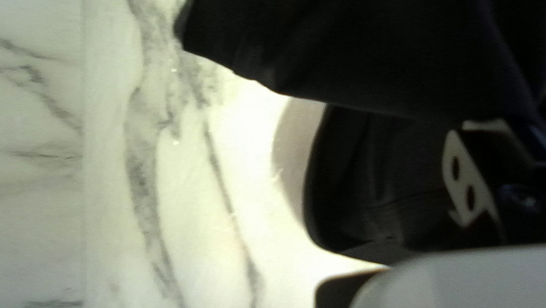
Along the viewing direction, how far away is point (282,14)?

About 23.9 centimeters.

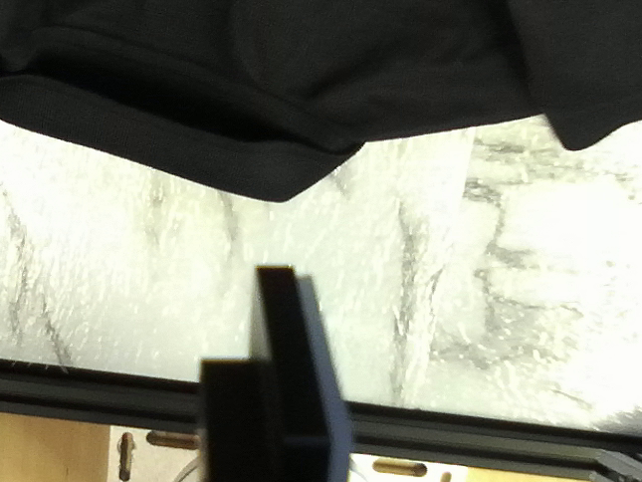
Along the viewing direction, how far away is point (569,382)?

About 55.3 centimeters.

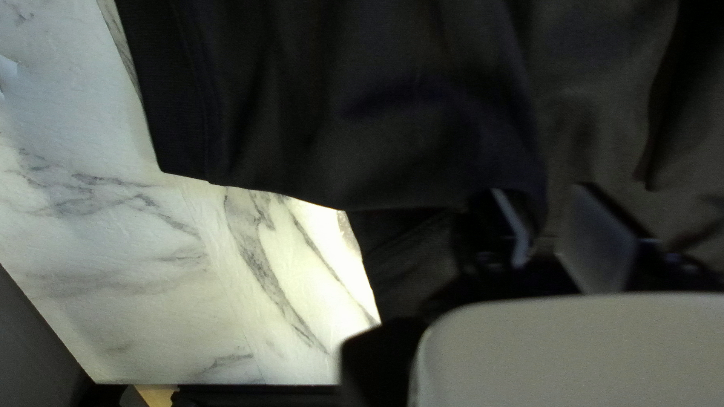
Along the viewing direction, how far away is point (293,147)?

About 19.2 centimeters.

